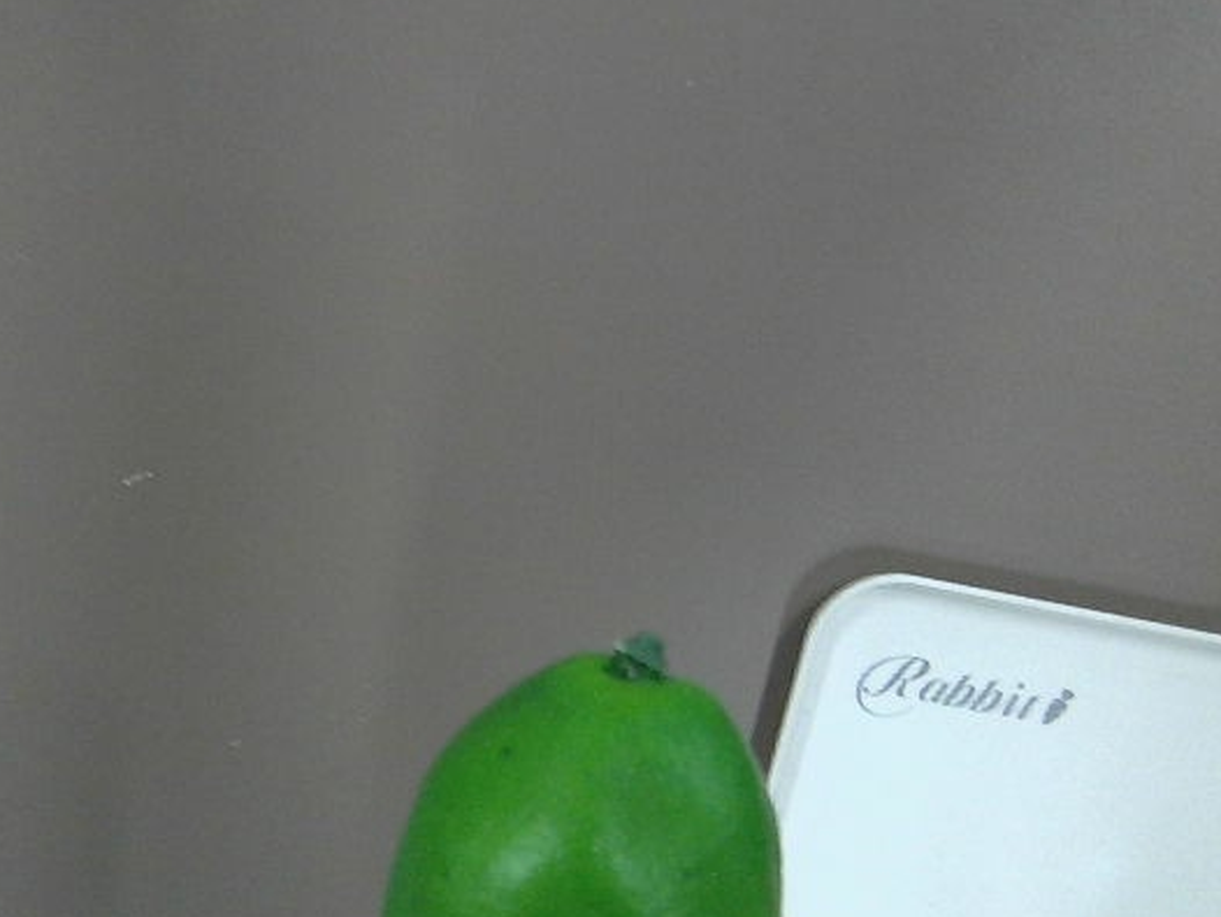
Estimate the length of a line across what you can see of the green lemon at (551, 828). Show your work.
True span ≈ 5.1 cm
Edges: (407, 828), (774, 828)
Apparent span = 774 - 407 = 367 px
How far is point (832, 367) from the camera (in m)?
0.42
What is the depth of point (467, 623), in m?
0.44
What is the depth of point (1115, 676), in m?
0.44
